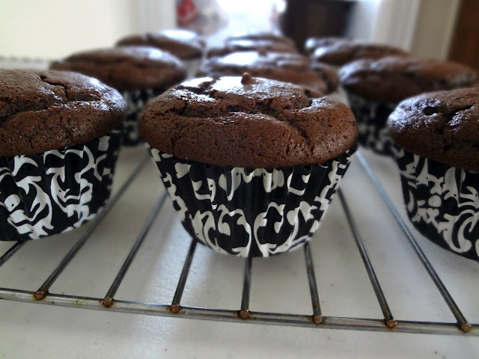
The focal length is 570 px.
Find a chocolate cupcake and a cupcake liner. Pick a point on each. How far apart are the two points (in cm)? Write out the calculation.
Chocolate cupcake: pixel (249, 159), depth ≈ 18.2 cm
Cupcake liner: pixel (251, 202), depth ≈ 19.4 cm
Offset across the image ≈ 1.4 cm
Depth offset = 19.4 - 18.2 = 1.2 cm
Distance = sqrt(offset across the image^2 + depth offset^2) = sqrt(1.4^2 + 1.2^2) = 1.8 cm
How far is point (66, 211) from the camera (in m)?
0.21
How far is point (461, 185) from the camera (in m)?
0.19
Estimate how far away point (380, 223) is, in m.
0.24
